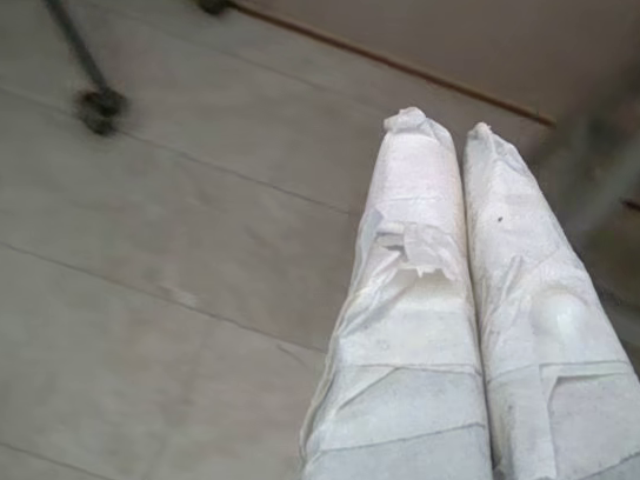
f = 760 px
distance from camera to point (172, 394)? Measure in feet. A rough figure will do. 5
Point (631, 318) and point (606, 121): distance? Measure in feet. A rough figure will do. 1
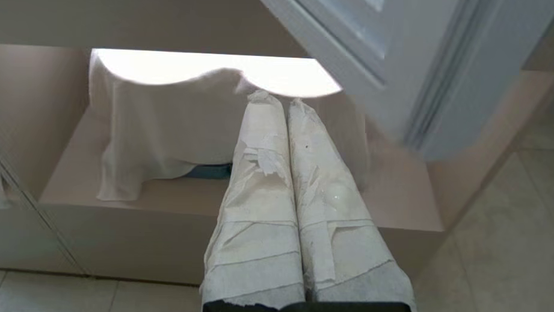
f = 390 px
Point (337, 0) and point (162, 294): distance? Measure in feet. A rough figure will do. 3
